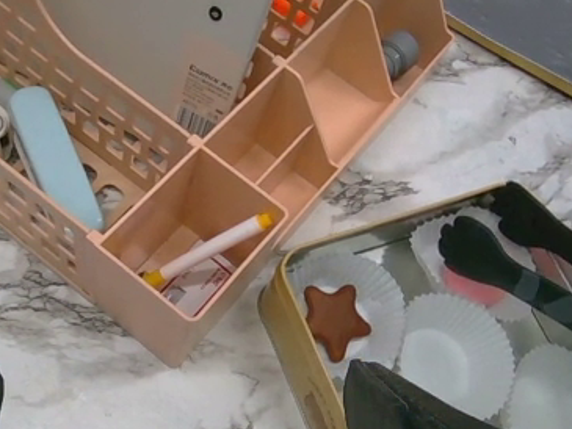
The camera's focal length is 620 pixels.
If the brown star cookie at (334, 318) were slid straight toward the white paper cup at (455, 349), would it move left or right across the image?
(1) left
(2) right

2

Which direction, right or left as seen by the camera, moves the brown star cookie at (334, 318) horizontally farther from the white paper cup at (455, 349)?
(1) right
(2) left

2

